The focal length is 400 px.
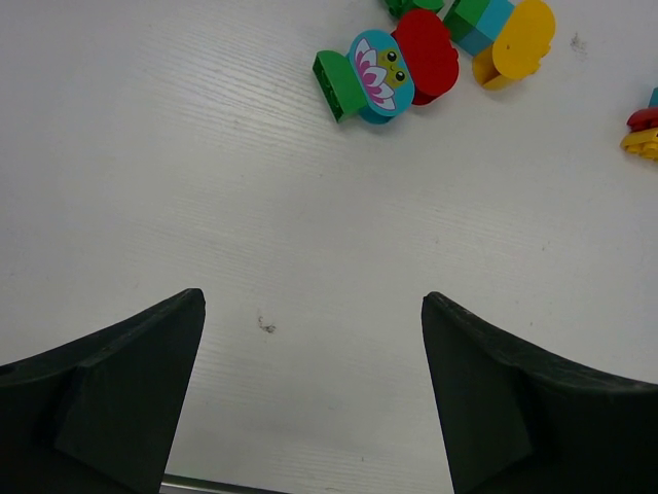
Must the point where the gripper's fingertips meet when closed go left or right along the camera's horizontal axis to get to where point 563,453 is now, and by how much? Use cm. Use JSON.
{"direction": "right", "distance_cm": 4.2}

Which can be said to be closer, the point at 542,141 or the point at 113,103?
the point at 113,103

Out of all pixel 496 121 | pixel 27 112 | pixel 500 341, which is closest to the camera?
pixel 500 341

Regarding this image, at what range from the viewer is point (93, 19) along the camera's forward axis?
11.27 inches

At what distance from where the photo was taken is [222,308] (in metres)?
0.32

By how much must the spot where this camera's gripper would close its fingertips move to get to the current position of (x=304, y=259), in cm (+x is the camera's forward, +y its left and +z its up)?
(17.5, 1.1, 1.2)

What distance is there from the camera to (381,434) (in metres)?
0.35

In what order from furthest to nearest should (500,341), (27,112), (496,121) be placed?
1. (496,121)
2. (27,112)
3. (500,341)

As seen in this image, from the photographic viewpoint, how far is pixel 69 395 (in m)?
0.07

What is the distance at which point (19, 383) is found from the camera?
62 millimetres

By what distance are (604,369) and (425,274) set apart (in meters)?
0.20

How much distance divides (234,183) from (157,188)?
0.06m

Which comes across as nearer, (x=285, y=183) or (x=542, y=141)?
(x=285, y=183)

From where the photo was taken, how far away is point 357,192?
0.33 meters

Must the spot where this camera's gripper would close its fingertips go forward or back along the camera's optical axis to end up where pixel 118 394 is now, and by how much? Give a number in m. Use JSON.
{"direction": "back", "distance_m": 0.060}

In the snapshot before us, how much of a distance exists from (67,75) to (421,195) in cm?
28.2

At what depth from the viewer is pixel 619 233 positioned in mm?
362

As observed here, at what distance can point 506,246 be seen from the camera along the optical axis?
0.35 m

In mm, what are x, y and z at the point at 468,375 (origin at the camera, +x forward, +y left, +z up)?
(100, -36, -30)

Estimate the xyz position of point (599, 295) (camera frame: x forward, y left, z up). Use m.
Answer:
(0.366, -0.253, -0.039)

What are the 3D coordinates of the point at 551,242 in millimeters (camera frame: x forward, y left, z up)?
(354, -201, 10)

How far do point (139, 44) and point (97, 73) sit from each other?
1.46 inches

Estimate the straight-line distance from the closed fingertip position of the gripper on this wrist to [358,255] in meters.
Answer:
0.18

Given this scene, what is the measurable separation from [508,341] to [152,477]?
0.10 meters

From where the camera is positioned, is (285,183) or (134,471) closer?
(134,471)

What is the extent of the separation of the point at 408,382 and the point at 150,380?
28.1 centimetres

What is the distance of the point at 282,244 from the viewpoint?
1.052 ft
